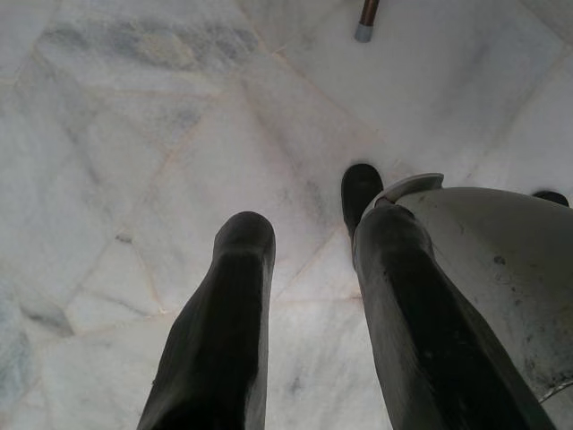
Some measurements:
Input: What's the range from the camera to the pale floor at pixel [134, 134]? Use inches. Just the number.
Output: 24.1
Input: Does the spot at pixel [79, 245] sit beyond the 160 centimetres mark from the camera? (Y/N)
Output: N
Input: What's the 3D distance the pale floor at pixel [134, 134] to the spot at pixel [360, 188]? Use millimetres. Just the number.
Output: 384
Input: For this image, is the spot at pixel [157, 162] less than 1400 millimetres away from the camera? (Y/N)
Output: Y
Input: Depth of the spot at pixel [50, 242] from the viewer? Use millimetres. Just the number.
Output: 657
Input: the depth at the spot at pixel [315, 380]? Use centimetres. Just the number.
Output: 63.9
